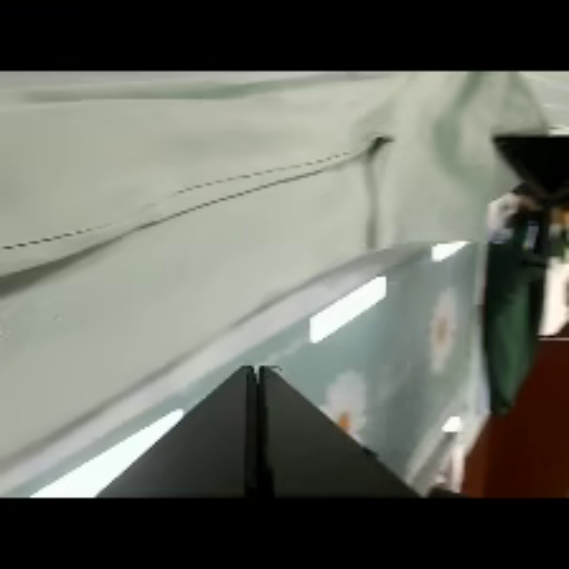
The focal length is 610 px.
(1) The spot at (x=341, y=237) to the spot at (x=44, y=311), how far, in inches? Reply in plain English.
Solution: About 11 inches apart.
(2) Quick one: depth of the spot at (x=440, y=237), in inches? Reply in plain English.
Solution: It's 27 inches away.
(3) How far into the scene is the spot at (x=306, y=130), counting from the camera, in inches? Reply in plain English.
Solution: That's 16 inches.
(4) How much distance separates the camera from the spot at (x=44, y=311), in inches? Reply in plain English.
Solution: The depth is 10 inches.
